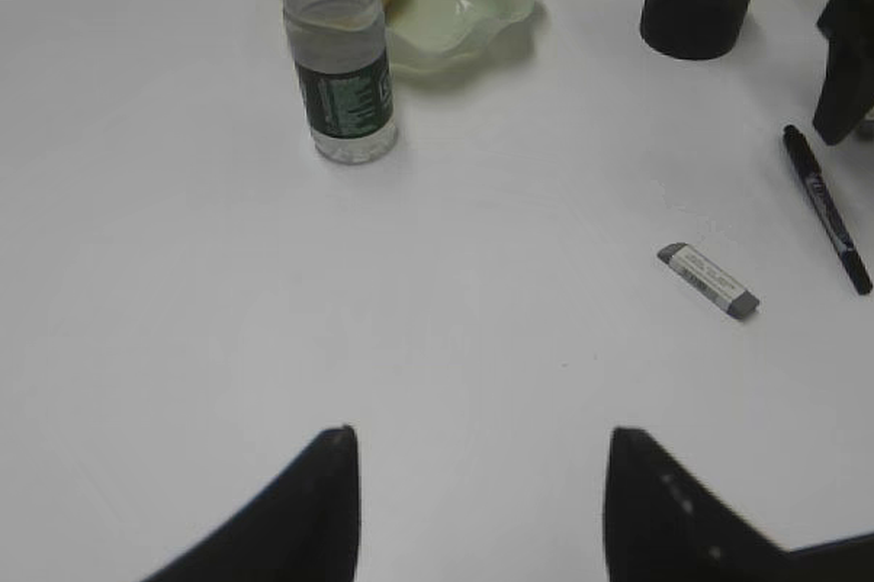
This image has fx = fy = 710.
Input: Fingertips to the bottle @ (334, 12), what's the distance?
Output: 356mm
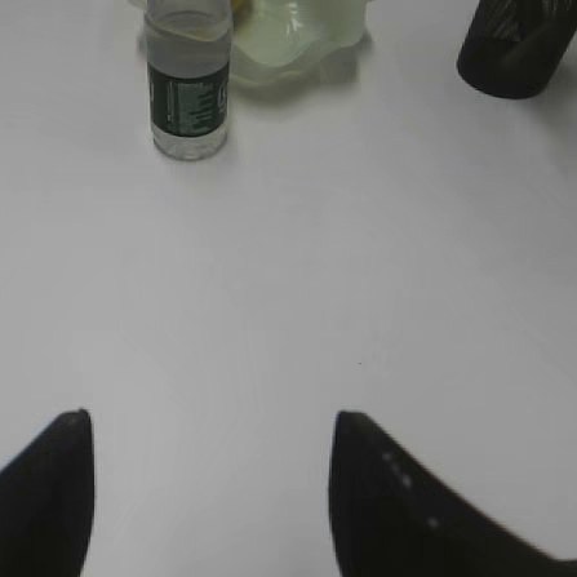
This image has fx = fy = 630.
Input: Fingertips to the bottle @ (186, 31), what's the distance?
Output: 350mm
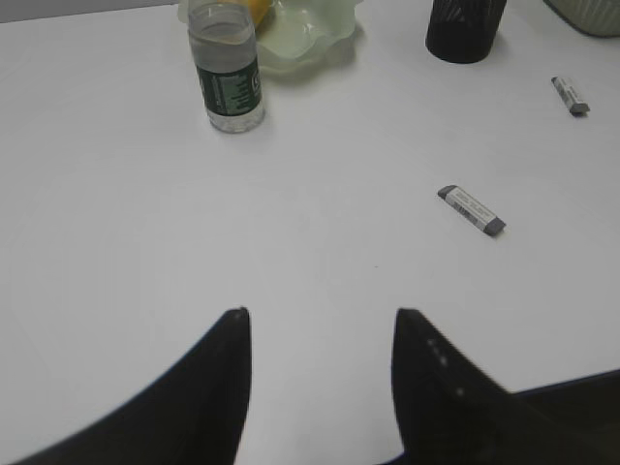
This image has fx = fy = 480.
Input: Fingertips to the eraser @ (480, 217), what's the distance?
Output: 333mm
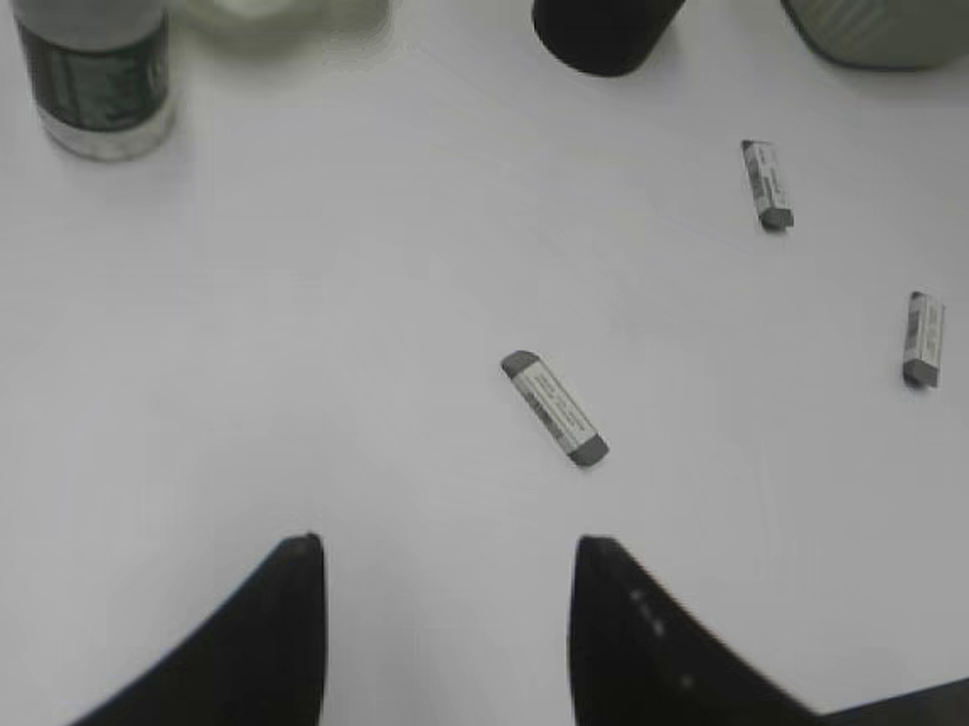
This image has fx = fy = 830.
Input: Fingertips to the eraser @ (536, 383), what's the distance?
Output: 277mm
